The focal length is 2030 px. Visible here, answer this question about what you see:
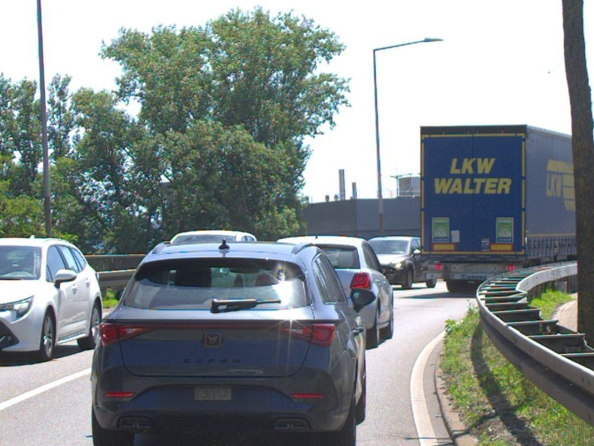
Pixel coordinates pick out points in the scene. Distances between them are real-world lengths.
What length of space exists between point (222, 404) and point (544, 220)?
3628cm

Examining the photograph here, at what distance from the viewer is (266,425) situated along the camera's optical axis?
482 inches

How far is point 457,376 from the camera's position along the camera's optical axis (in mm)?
19762

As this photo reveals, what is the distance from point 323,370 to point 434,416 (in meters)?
4.27

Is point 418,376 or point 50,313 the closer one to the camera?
point 418,376

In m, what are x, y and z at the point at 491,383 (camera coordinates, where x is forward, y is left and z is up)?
(17.43, -1.66, -1.36)

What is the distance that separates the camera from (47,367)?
22.6 m

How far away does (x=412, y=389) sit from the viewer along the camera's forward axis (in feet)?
62.3

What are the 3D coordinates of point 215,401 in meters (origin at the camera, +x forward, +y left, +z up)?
(12.26, 0.49, -1.07)

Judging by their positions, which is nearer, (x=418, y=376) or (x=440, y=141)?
(x=418, y=376)

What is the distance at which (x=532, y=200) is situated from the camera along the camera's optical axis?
47939 mm

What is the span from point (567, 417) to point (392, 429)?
2.07m

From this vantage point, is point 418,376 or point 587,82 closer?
point 587,82

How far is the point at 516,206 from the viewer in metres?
48.2

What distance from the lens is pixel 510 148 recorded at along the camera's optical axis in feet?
158

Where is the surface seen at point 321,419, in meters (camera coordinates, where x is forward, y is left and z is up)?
(12.26, -0.15, -1.18)

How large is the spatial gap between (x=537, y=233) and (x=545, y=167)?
166 cm

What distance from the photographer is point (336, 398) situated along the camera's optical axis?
1228cm

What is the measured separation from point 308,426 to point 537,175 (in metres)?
36.0

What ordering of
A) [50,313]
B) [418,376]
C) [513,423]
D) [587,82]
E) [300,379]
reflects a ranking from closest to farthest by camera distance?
1. [300,379]
2. [513,423]
3. [587,82]
4. [418,376]
5. [50,313]

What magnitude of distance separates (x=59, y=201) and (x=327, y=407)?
36923 millimetres

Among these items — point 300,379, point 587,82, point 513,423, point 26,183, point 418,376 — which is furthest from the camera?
point 26,183

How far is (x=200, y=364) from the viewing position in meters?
12.3
